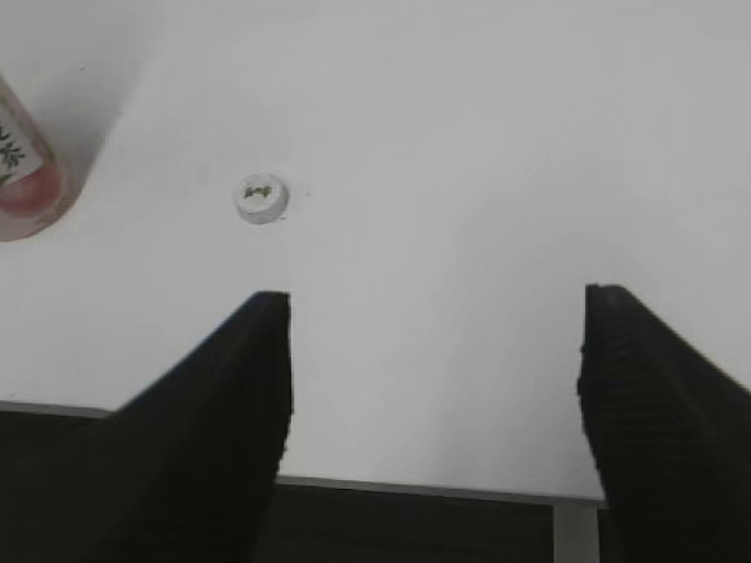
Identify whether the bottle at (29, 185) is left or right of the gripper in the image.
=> I'd say left.
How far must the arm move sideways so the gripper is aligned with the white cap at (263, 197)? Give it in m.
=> Close to 0.096 m to the left.
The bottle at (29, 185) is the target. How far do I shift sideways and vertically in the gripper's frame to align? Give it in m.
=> Shift 0.213 m to the left and 0.078 m down.
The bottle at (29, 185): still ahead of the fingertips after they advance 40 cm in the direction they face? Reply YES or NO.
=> NO
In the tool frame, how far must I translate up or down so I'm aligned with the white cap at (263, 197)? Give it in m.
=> Move 0.094 m down.
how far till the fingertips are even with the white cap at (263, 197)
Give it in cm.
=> Around 26.6 cm forward.
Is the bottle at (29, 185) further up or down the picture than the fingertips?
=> The bottle at (29, 185) is further up in the picture.
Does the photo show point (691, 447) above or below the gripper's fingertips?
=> In the photo, point (691, 447) is below the gripper's fingertips.
